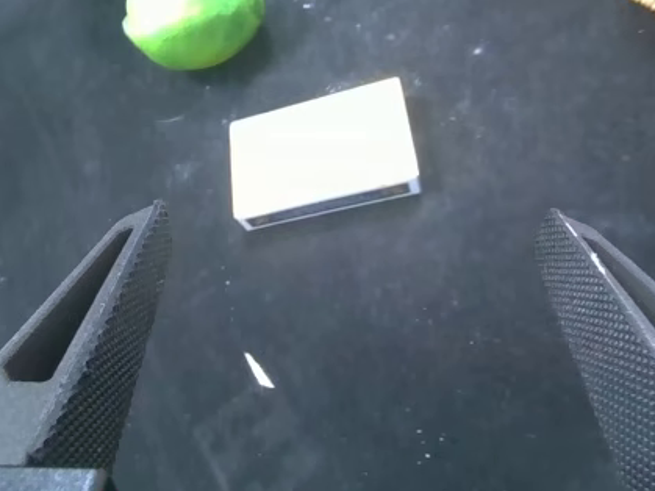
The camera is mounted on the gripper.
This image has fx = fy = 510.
What's the z-distance of the box near <324, 150> from the camera? -> 26.6 cm
Which is closer to where the photo was taken from, point <19, 193> or point <486, 74>? -> point <486, 74>
what is distance of point <455, 107> to the camera -> 27.5 cm
What's the camera's distance to point <591, 438>? -> 20.2 cm
Depth reading at point <172, 349>? -> 26.3 cm
Is point <136, 200> in front of point <644, 393>, as seen from the camera? -> no
